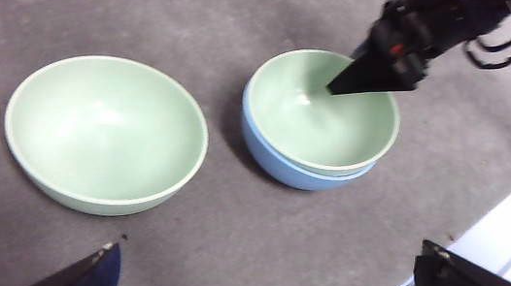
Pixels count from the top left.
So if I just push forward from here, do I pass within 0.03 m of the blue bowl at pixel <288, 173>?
No
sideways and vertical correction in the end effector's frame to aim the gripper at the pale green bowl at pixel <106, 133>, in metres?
0.139 m left, 0.032 m down
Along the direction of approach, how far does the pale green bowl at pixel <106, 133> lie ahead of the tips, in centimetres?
About 24.8 cm
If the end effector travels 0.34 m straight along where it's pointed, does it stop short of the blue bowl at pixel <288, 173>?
No
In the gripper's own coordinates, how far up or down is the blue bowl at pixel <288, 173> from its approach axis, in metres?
0.065 m down
